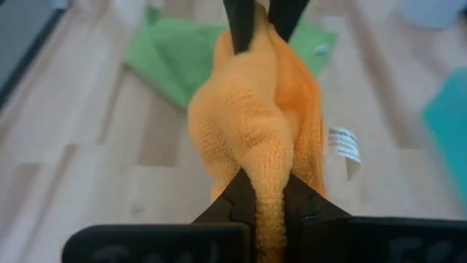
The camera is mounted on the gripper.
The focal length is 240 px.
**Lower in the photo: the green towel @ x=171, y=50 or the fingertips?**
the fingertips

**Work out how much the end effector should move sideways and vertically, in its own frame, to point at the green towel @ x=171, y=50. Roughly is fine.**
9 cm to the left, 5 cm up

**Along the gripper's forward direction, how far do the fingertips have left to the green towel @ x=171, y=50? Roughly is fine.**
23 cm

